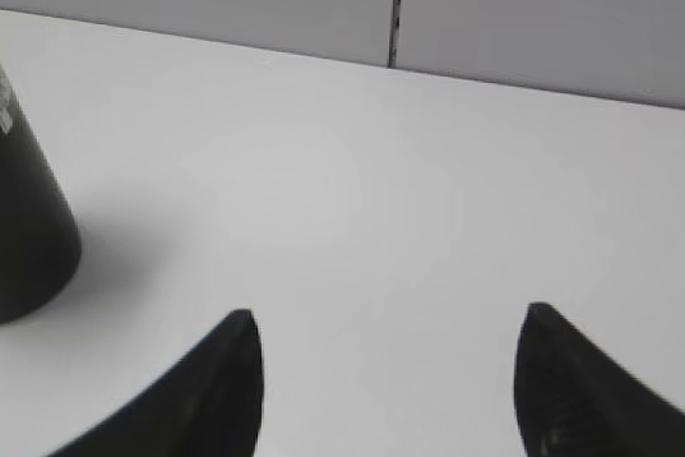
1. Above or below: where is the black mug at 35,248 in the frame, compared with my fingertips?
Above.
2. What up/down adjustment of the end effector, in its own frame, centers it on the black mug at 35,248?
1.0 in down.
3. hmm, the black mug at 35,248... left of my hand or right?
Left.
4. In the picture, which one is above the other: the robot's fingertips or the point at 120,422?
The robot's fingertips.
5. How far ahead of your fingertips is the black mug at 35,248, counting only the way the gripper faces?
4.1 in.
